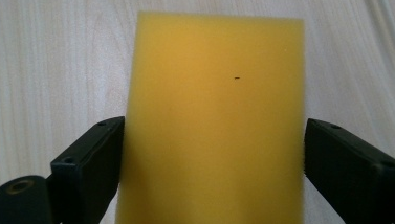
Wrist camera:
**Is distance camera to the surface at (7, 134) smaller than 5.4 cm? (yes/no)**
no

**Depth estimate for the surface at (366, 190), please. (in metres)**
0.065

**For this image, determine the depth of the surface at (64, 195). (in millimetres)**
62

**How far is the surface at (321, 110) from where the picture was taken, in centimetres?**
12.3

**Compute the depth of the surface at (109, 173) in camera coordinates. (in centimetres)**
7.7

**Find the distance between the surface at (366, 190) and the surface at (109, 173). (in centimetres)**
7.8

